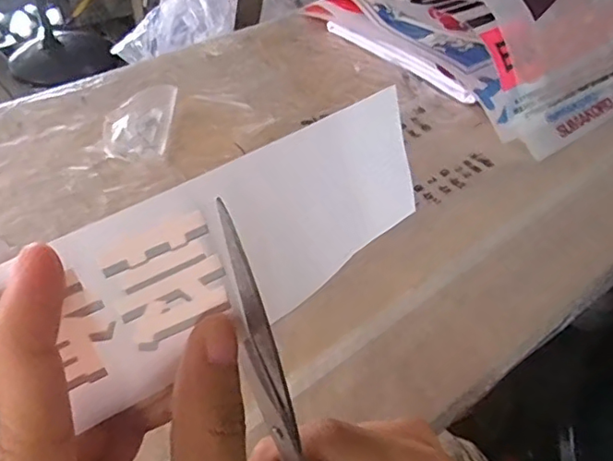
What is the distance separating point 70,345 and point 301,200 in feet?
0.27

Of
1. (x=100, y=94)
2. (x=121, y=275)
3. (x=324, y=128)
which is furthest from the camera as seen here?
(x=100, y=94)

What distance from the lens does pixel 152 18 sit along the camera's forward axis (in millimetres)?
1414

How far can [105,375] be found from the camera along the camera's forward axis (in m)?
0.15

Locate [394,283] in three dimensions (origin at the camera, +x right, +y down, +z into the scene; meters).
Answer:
(0.074, 0.045, 0.471)

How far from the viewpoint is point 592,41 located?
2.136 ft

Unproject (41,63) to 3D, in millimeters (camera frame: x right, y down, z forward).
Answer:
(-1045, -657, 2164)

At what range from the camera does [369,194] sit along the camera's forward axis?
0.685ft

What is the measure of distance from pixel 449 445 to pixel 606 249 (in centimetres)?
31.1

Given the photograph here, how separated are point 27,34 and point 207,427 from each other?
8.792 feet

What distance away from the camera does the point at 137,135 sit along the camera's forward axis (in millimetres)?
581

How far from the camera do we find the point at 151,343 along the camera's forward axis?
152 mm

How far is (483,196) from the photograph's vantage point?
0.55 m

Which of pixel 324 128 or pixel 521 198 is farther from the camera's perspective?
pixel 521 198

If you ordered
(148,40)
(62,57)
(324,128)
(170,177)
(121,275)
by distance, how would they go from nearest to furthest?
(121,275) < (324,128) < (170,177) < (148,40) < (62,57)

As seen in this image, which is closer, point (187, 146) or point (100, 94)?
point (187, 146)

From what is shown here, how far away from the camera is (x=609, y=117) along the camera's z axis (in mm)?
656

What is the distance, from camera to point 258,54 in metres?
0.72

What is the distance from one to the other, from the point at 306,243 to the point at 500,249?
362 mm

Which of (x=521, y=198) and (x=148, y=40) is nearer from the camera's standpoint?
(x=521, y=198)

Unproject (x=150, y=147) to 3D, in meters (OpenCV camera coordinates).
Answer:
(-0.163, -0.086, 0.574)

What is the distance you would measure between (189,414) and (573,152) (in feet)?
1.88

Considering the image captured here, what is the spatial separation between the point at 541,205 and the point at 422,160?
0.12 m
